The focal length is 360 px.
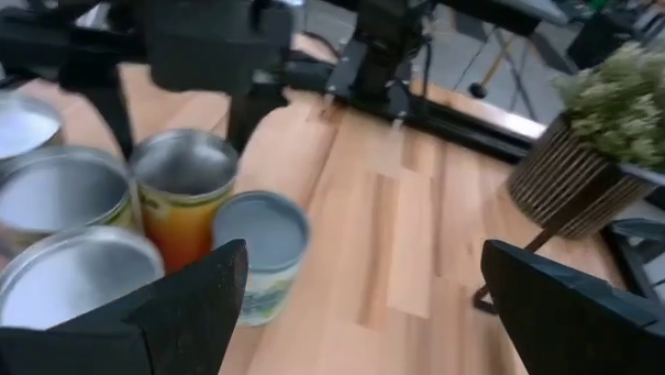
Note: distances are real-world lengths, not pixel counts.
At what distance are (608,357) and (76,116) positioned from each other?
0.46m

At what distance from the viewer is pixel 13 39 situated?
16.7cm

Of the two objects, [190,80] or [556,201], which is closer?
[190,80]

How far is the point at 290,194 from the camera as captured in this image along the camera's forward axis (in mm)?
380

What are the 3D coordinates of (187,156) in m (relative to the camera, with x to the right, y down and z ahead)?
(-0.098, -0.021, 0.243)

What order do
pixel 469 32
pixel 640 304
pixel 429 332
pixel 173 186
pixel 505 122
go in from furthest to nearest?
pixel 469 32
pixel 505 122
pixel 429 332
pixel 173 186
pixel 640 304

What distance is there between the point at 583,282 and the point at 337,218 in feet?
0.99

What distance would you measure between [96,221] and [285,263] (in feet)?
0.35

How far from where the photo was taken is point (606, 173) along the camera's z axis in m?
0.23

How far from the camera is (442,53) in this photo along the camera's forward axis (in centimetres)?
289.3

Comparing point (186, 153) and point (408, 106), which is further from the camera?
point (408, 106)

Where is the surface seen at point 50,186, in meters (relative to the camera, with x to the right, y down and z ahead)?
(-0.159, -0.001, 0.202)

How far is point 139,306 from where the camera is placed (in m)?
0.06

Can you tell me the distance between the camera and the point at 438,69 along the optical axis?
2.59 metres

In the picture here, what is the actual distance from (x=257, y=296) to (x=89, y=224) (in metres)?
0.11

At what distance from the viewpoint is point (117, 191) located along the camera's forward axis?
21.0 centimetres

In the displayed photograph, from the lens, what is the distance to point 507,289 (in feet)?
0.31

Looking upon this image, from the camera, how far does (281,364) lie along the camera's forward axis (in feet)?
0.85

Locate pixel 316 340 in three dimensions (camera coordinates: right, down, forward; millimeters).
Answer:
(-13, 120, 278)

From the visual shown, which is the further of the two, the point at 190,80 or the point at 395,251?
the point at 395,251

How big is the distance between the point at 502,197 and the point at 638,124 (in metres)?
0.17

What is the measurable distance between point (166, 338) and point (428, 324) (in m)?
0.29

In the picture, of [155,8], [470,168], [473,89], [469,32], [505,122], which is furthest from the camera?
[469,32]
